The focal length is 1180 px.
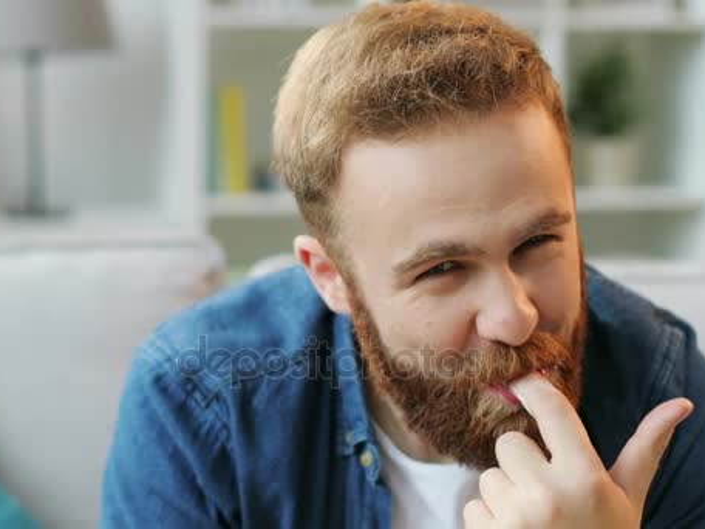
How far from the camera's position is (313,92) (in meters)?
1.07

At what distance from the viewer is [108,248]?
153 cm

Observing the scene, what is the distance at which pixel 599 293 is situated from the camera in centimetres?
124

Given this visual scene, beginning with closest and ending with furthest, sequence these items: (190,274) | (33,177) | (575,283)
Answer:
1. (575,283)
2. (190,274)
3. (33,177)

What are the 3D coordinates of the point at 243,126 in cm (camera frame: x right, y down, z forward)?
(-32, -41, 345)

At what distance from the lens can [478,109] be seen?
0.99 meters

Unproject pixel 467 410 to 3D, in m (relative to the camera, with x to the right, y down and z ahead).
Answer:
(0.10, 0.13, 1.03)

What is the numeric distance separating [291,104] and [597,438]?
1.51 ft

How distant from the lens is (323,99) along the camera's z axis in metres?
1.05

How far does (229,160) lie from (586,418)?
6.83 feet

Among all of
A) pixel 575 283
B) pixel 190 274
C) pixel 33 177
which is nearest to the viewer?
pixel 575 283

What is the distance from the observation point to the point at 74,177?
133 inches

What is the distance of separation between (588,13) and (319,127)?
2.41m

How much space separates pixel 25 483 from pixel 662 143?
273 cm

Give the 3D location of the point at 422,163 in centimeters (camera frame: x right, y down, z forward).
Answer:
(6, -8, 98)

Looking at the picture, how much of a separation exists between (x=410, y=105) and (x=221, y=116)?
2198 millimetres

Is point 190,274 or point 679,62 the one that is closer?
point 190,274

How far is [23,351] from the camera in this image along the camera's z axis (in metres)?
1.43

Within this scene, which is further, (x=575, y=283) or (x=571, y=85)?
(x=571, y=85)

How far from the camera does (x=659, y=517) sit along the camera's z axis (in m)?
1.14

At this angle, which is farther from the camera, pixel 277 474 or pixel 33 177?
pixel 33 177

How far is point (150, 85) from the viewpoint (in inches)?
133

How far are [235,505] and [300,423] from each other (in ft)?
0.33
